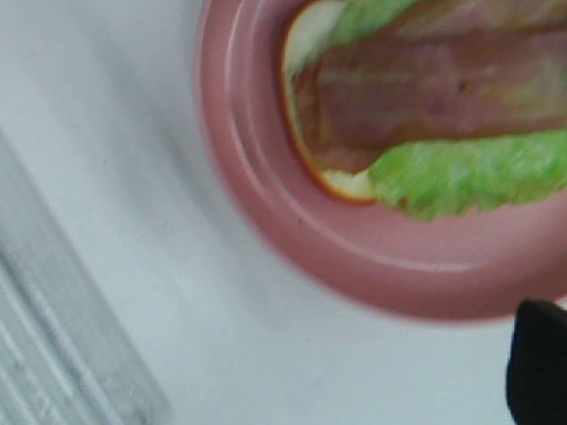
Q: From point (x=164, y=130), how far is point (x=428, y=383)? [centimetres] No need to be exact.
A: about 17 cm
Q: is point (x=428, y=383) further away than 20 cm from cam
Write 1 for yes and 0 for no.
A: 1
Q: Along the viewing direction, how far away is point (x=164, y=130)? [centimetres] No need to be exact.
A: about 29 cm
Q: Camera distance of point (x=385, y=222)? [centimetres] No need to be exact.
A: about 30 cm
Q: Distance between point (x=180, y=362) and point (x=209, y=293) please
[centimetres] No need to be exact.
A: about 3 cm
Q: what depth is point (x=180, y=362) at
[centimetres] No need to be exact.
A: about 30 cm
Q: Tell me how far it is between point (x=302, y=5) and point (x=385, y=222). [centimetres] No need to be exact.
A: about 10 cm
